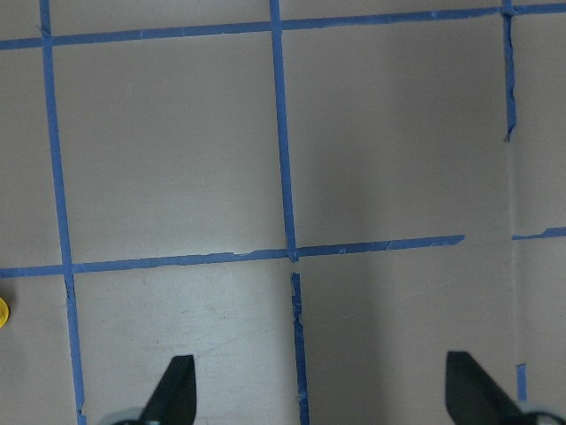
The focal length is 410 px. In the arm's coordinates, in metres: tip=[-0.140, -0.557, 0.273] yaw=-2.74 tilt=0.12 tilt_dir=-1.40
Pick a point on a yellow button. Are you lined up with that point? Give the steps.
Yellow button: at (4, 312)
Spot straight below the gripper: (293, 268)
Gap right in the picture ≈ -0.305 m
Gap up in the picture ≈ -0.038 m
Picture right, in the arm's axes = (cos(yaw), sin(yaw)) = (cos(-2.74), sin(-2.74)) = (-0.920, -0.391)
Picture up, in the arm's axes = (-sin(yaw), cos(yaw)) = (0.391, -0.920)
Move = gap right * picture right + gap up * picture up = -0.305 * (-0.920, -0.391) + (-0.038) * (0.391, -0.920) = (0.266, 0.154) m
New position = tip + move = (-0.140, -0.557) + (0.266, 0.154) = (0.126, -0.403) m
Distance to move = sqrt(0.266^2 + 0.154^2) = 0.307 m
Lined up (within 0.02 m)? 0.307 >= 0.02, so no
